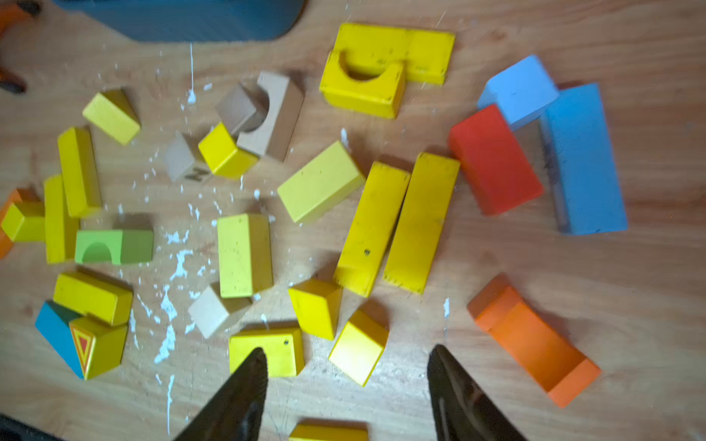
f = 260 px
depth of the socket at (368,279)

No socket in this image.

